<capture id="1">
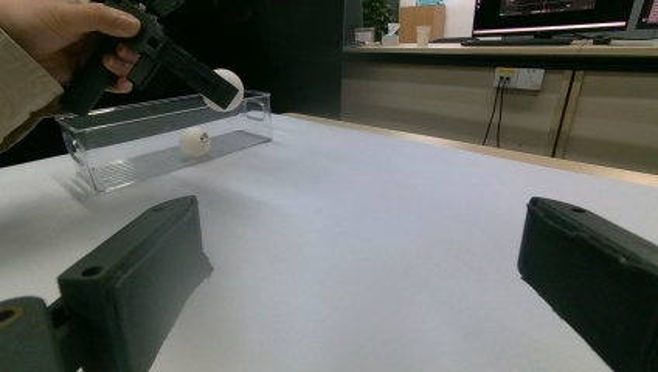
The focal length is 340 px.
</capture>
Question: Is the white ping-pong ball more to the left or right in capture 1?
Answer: left

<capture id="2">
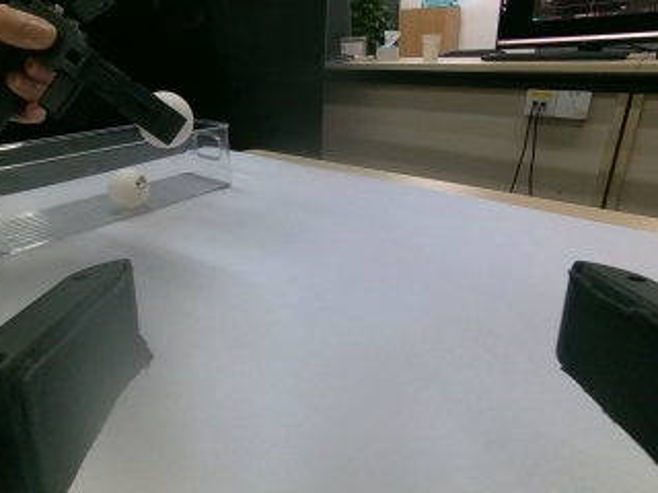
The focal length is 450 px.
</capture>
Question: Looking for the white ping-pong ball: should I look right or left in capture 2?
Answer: left

